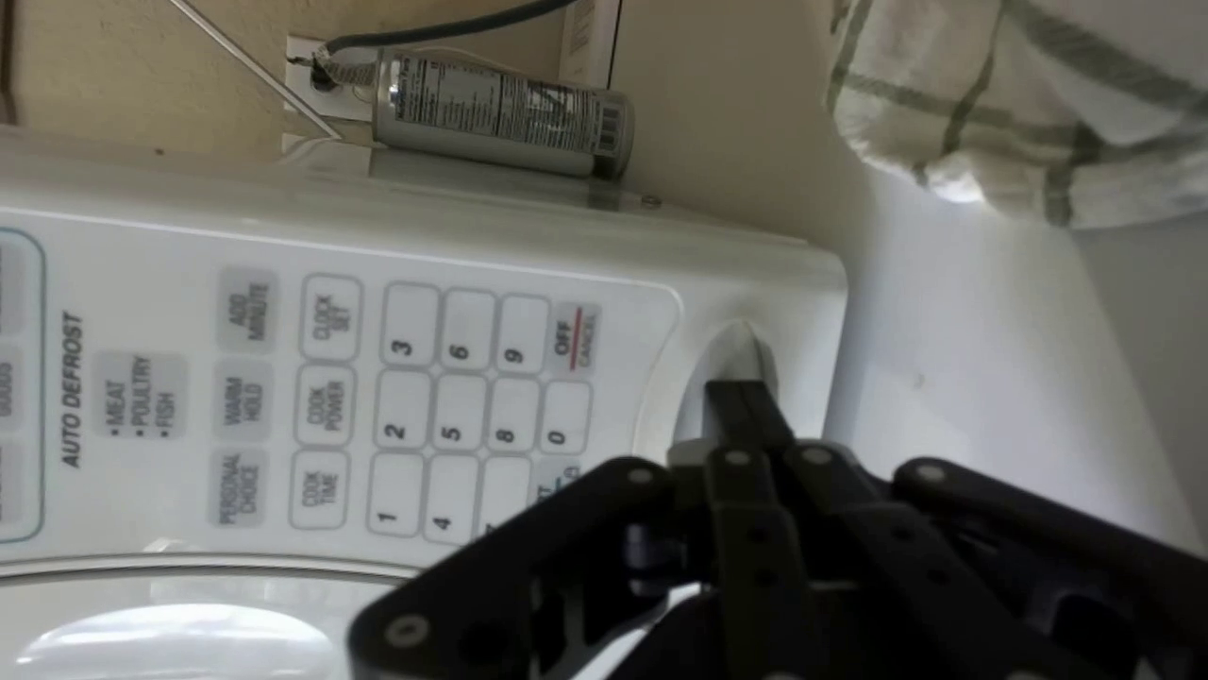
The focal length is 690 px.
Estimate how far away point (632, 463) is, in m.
0.120
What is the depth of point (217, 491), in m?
0.147
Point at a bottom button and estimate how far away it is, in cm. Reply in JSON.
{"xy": [321, 466], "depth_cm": 15.2}
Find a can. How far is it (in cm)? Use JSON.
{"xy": [463, 110], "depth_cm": 44.0}
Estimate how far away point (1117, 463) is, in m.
0.128
